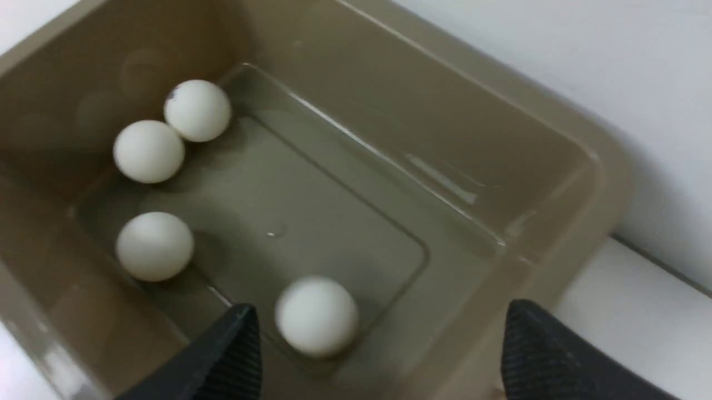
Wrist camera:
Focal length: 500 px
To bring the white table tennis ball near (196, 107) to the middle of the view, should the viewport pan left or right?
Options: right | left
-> left
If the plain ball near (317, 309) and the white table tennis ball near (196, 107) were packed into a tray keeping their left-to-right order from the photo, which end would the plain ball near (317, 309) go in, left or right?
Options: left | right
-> right
